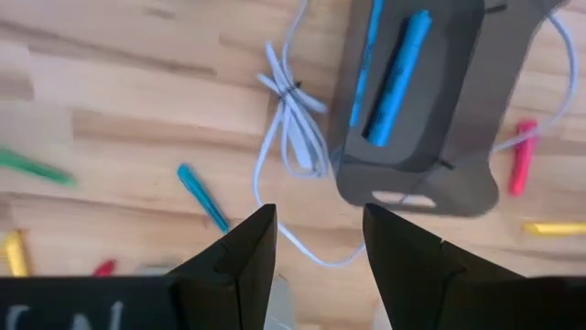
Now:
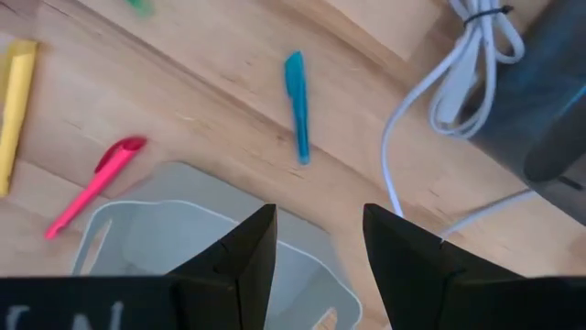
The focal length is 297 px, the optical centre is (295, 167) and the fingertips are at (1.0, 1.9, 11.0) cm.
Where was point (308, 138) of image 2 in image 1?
[222, 215]
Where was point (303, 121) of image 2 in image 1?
[210, 206]
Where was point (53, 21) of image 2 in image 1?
[23, 213]
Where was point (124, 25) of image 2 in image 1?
[67, 196]
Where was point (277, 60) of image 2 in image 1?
[173, 173]
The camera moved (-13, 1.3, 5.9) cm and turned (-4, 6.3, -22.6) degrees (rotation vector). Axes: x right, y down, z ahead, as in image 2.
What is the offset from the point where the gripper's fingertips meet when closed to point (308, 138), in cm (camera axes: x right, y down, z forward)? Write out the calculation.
Same point in image 1: (222, 215)
Lens distortion: small
Corrected for the turn = (222, 215) rotated by (4, -6.3, 22.6) degrees = (178, 157)
Disparity in x = 178 − 308 = -130 px
Pixels from centre = 178 − 295 = -117 px
Depth = (focal length × move right − pixels from centre × move ahead) / disparity = (297 × (-13) − (-117) × 5.9) / (-130) = (-3861 − (-690.3)) / (-130) = -3170.7 / (-130) = 24.4 cm
Right of the camera = (x − centre x) × depth / focal length = (308 − 295) × 24.4 / 297 = 1.1 cm
Down from the camera = (y − centre y) × depth / focal length = (138 − 167) × 24.4 / 297 = -2.4 cm
From the fingertips = (right, down, depth) − fingertips = (1.1, -2.4, 24.4) − (1.0, 1.9, 11.0) = (0.1, -4.3, 13.4) cm
Between the fingers? no
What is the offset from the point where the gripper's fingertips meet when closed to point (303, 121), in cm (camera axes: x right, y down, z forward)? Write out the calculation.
Same point in image 1: (210, 206)
Lens distortion: small
Corrected for the turn = (210, 206) rotated by (4, -6.3, 22.6) degrees = (170, 143)
Disparity in x = 170 − 303 = -133 px
Pixels from centre = 170 − 295 = -125 px
Depth = (focal length × move right − pixels from centre × move ahead) / disparity = (297 × (-13) − (-125) × 5.9) / (-133) = (-3861 − (-737.5)) / (-133) = -3123.5 / (-133) = 23.5 cm
Right of the camera = (x − centre x) × depth / focal length = (303 − 295) × 23.5 / 297 = 0.6 cm
Down from the camera = (y − centre y) × depth / focal length = (121 − 167) × 23.5 / 297 = -3.6 cm
From the fingertips = (right, down, depth) − fingertips = (0.6, -3.6, 23.5) − (1.0, 1.9, 11.0) = (-0.4, -5.5, 12.5) cm
Between the fingers? no
